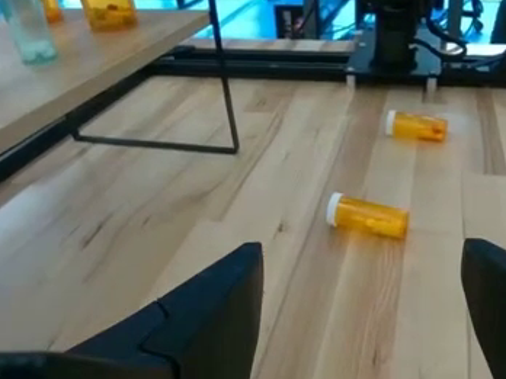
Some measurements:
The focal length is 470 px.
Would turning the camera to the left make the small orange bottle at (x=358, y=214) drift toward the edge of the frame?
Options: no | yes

yes

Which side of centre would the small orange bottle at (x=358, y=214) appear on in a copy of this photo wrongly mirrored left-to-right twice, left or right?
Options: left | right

right

